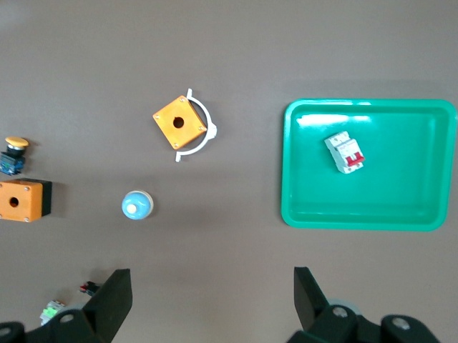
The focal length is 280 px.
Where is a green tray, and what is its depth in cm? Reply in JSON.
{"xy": [399, 189], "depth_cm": 57.8}
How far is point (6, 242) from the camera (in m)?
0.648
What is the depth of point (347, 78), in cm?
55.9
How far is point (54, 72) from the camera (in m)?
0.591
